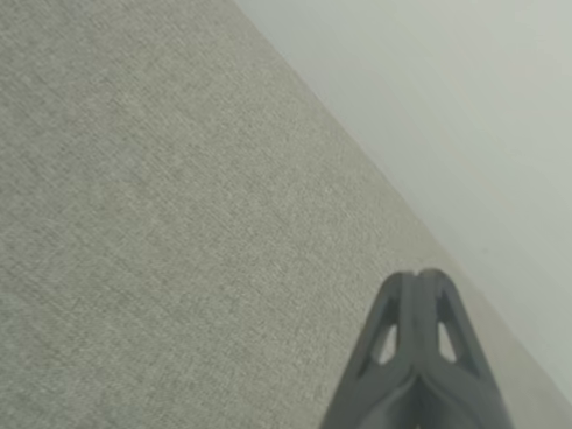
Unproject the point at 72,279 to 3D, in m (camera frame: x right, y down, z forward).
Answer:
(-0.066, 0.021, 0.207)

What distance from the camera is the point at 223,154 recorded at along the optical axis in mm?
296

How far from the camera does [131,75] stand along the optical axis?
281 millimetres

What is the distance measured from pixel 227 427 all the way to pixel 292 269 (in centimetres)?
8.9

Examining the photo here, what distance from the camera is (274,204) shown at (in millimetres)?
303

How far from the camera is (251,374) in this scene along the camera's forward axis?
23.3cm

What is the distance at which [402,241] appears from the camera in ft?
1.264

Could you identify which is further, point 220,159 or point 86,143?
point 220,159

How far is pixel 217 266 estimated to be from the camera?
0.825ft

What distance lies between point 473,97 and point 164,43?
390 mm

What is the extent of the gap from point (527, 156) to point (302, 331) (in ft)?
1.502

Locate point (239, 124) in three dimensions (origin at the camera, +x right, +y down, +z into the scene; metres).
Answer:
(-0.022, -0.048, 0.321)

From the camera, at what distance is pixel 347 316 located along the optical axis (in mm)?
294

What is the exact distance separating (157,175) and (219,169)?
0.036 metres

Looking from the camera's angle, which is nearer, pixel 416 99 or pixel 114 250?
pixel 114 250

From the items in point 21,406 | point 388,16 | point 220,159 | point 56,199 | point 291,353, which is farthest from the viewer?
point 388,16

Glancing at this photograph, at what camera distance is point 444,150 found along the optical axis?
0.643m

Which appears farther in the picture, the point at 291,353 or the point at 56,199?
the point at 291,353

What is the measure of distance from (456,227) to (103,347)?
1.824ft

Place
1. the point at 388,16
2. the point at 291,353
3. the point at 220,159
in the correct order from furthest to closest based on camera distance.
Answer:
the point at 388,16 → the point at 220,159 → the point at 291,353

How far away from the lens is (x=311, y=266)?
0.968 ft

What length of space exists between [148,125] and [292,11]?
0.392m

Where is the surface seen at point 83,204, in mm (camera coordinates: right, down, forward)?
(-68, -3, 225)
